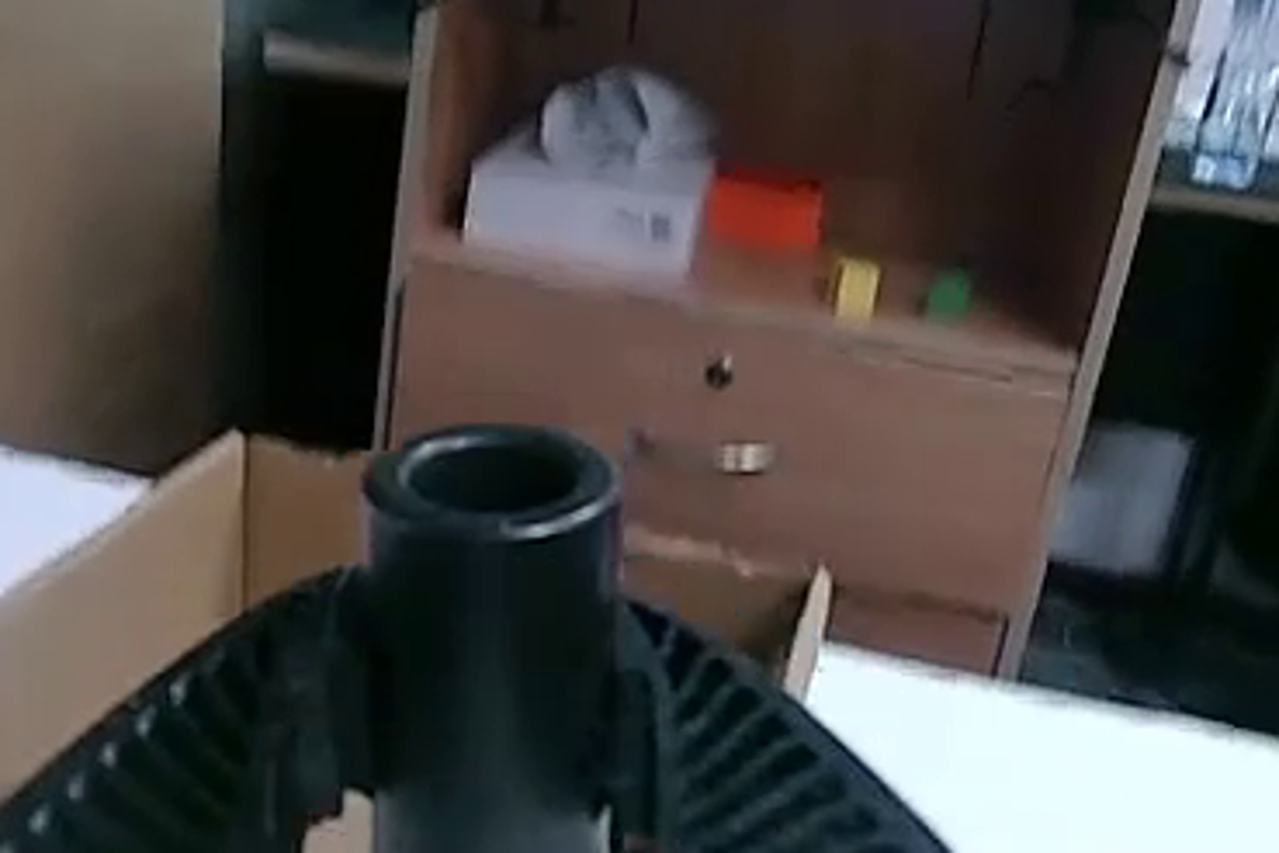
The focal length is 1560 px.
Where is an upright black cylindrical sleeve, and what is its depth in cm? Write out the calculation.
Location: (490, 532)
Endpoints: (372, 683), (615, 683)
Size in the image = 615 − 372 = 243 px
Actual size ≈ 2.0 cm
Depth = focal length × actual size / size in the image = 1560 × 2.0 / 243 = 12.8 cm
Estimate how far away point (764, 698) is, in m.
0.119
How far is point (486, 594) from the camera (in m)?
0.122
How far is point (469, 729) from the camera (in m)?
0.128
